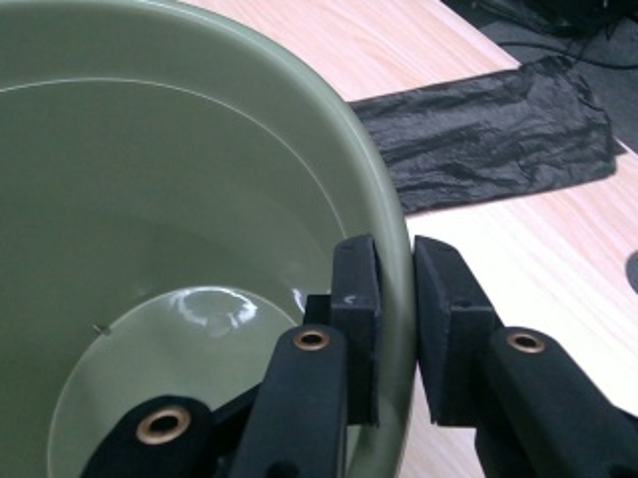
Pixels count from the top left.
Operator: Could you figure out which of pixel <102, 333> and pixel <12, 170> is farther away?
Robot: Farther: pixel <102, 333>
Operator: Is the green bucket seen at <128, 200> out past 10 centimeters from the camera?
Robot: yes
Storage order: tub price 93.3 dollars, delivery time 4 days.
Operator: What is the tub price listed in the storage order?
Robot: The tub price is 93.3 dollars.
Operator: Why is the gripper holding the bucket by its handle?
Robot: It isn't holding a handle; its jaws are on either side of the bucket's rim.
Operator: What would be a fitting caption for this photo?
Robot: A robot gripper closes on the rim of a round container on a wooden-looking table.
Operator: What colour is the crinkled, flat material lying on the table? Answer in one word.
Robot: Black
